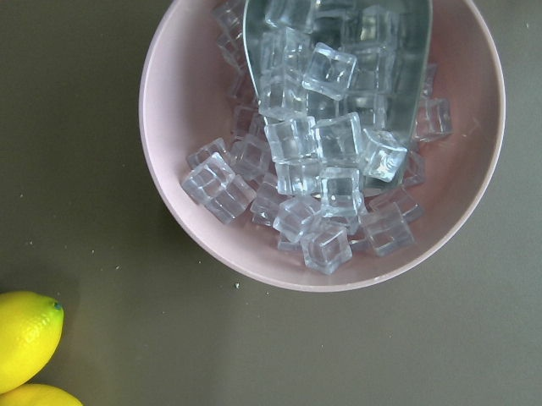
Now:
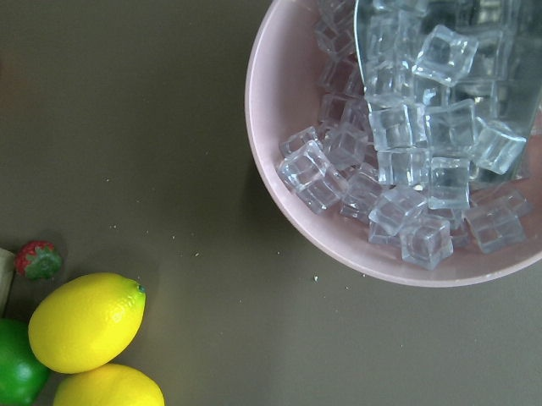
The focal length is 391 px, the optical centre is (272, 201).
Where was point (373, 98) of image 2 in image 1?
[267, 111]
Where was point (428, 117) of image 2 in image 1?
[317, 130]
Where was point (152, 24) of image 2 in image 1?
[62, 36]
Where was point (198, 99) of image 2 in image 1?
[113, 111]
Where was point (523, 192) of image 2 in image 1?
[415, 197]
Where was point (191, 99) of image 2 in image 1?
[106, 111]
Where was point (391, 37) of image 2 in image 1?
[281, 52]
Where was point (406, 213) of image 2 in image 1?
[303, 222]
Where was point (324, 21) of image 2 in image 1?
[226, 35]
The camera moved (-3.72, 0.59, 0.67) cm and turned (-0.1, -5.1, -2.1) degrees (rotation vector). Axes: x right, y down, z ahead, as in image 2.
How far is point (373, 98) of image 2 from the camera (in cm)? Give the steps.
Same point in image 1: (267, 111)
Lens distortion: small
Corrected for the turn = (267, 111) rotated by (0.1, 5.1, 2.1) degrees = (305, 111)
Parallax in x = 305 − 373 = -68 px
Pixels from centre = 305 − 272 = 33 px
Depth = (focal length × move right − pixels from centre × move ahead) / parallax = (391 × (-3.72) − 33 × 0.67) / (-68) = (-1454.52 − 22.11) / (-68) = -1476.63 / (-68) = 21.7 cm
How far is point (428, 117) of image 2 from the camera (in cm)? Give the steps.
Same point in image 1: (317, 130)
Lens distortion: small
Corrected for the turn = (317, 130) rotated by (0.1, 5.1, 2.1) degrees = (355, 131)
Parallax in x = 355 − 428 = -73 px
Pixels from centre = 355 − 272 = 83 px
Depth = (focal length × move right − pixels from centre × move ahead) / parallax = (391 × (-3.72) − 83 × 0.67) / (-73) = (-1454.52 − 55.61) / (-73) = -1510.13 / (-73) = 20.7 cm
